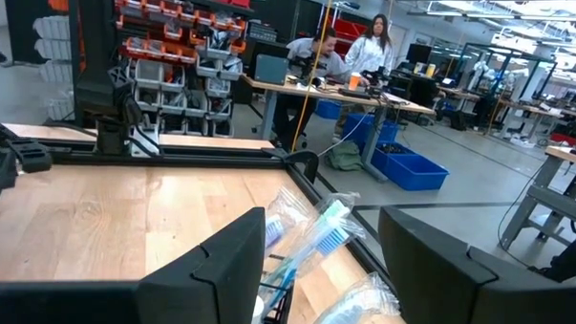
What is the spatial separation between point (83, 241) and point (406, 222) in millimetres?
444

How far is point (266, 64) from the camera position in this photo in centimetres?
221.2

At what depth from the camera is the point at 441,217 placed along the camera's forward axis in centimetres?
253.1

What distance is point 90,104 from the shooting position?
52.7 centimetres

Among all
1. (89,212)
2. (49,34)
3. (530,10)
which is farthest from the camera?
(530,10)

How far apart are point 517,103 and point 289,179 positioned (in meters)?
5.843

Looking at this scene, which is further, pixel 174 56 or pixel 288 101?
pixel 288 101

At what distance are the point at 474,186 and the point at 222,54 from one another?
2.952 meters

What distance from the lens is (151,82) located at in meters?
1.989

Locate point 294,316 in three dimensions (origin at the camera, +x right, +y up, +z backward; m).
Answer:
(0.008, -0.184, -0.363)

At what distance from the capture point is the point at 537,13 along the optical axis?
4.928 m

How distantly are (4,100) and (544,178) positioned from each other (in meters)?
4.325

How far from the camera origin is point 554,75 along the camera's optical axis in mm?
5032

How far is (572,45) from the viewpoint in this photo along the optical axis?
15.975 feet

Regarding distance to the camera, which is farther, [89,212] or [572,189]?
[572,189]

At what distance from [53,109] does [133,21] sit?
1145mm

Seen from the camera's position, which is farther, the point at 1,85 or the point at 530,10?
the point at 530,10

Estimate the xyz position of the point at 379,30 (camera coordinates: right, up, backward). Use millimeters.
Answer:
(1013, 1454, -3389)

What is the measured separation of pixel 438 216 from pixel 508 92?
3960 millimetres

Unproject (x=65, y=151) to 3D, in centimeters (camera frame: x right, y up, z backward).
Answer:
(-40.6, 1.9, -56.2)

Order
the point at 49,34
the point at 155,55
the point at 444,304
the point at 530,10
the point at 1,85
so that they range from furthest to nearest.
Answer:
the point at 530,10 > the point at 1,85 > the point at 49,34 > the point at 155,55 > the point at 444,304

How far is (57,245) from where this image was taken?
387 millimetres

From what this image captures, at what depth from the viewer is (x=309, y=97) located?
273.3 cm
